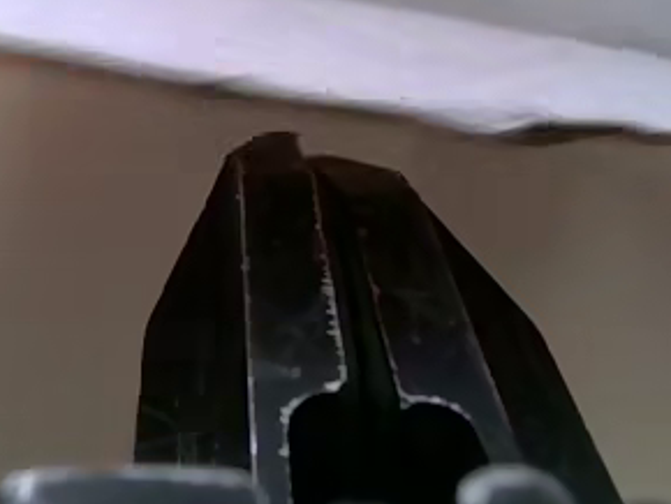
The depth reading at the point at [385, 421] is 6.4 centimeters.
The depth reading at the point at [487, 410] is 6.4 centimeters.
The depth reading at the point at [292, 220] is 7.5 centimeters.
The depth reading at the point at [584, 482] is 6.3 centimeters.
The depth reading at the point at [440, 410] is 6.3 centimeters.
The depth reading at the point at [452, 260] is 7.6 centimeters.
